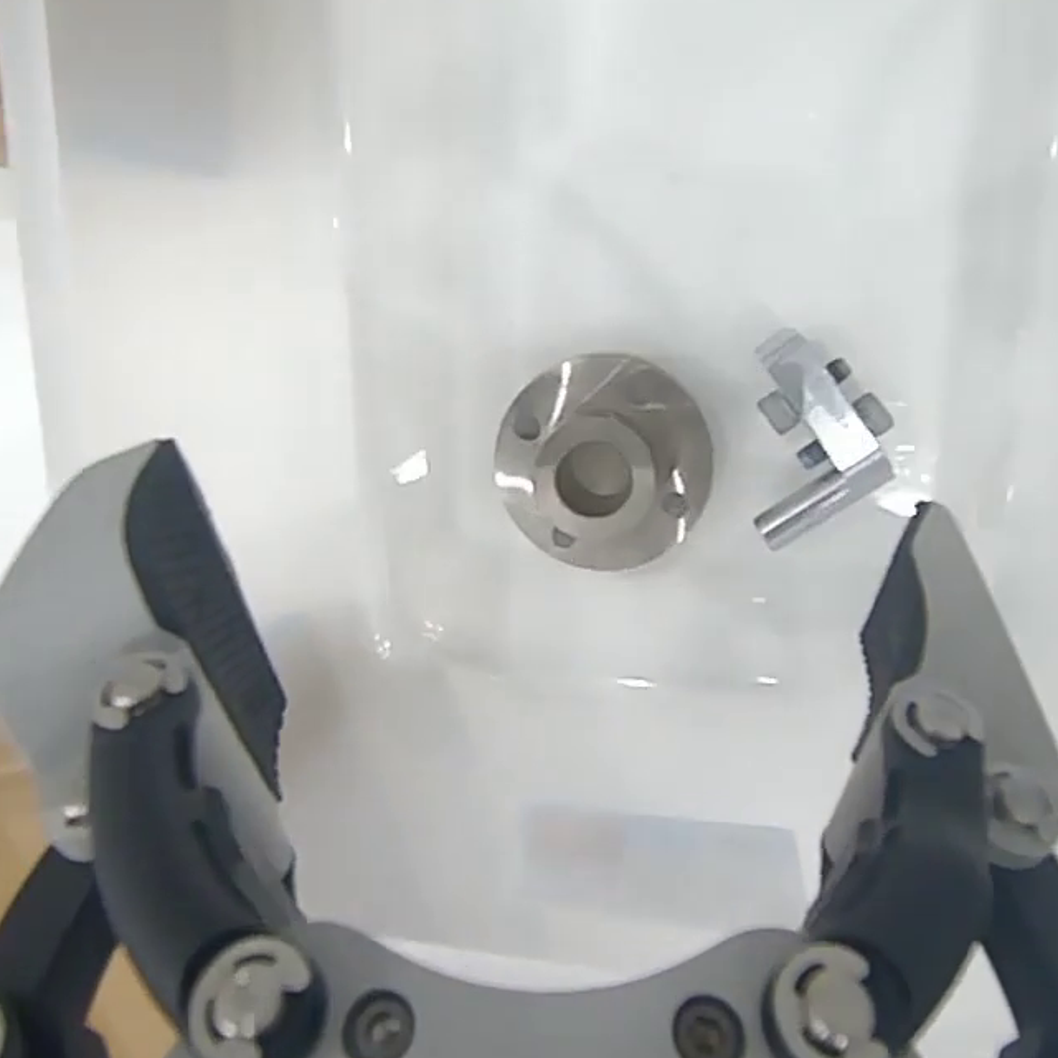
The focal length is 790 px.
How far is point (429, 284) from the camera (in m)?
0.206
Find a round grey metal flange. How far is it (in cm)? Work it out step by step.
Position in the image: (603, 444)
Edges: (495, 461), (712, 461)
Apparent size = 712 - 495 = 217 px
Physical size ≈ 5.2 cm
Depth = focal length × physical size / apparent size = 790 × 5.2 / 217 = 18.9 cm
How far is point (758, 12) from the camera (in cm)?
17.7
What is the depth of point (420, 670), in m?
0.229
